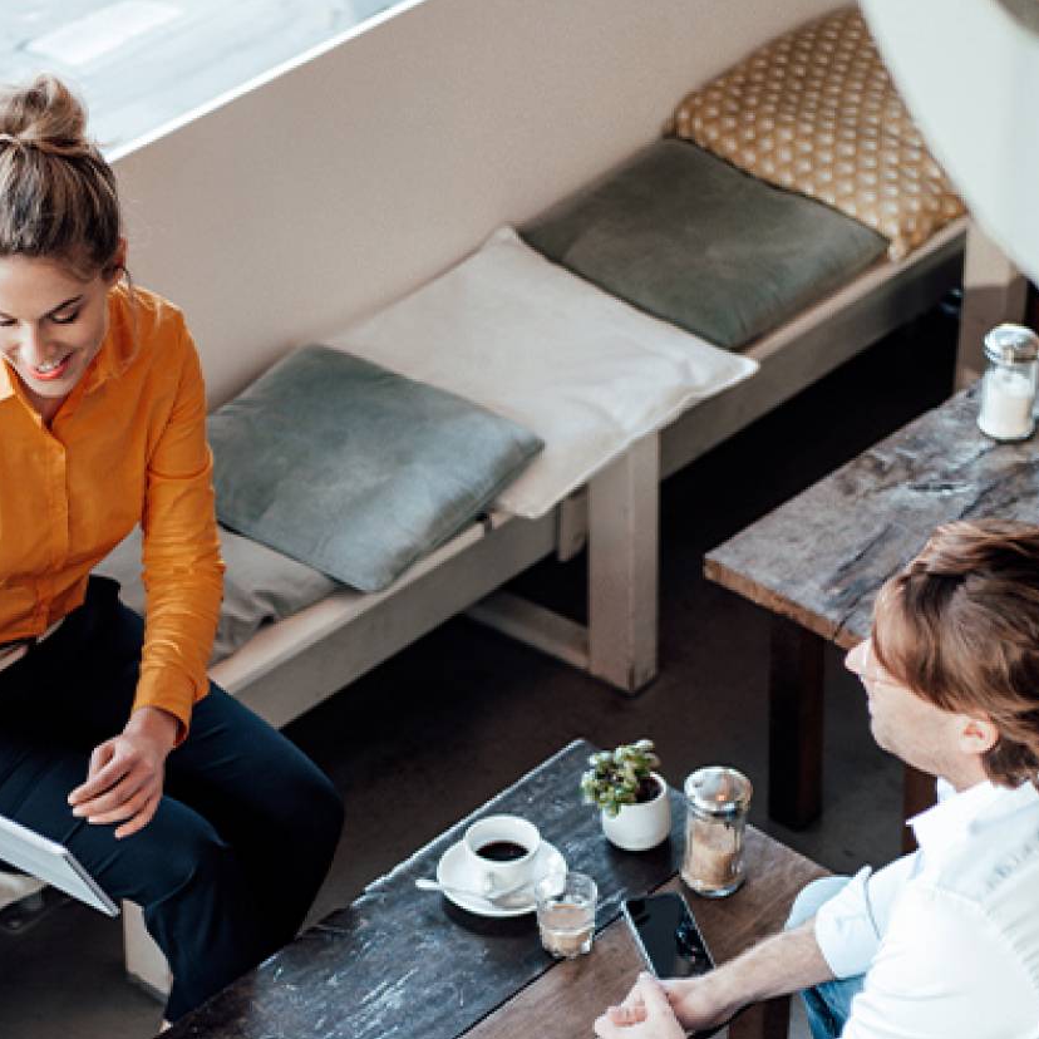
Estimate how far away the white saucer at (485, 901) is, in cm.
292.4
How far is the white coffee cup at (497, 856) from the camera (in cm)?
297.7
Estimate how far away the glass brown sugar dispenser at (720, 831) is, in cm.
291.2
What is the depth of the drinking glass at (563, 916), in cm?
285.2
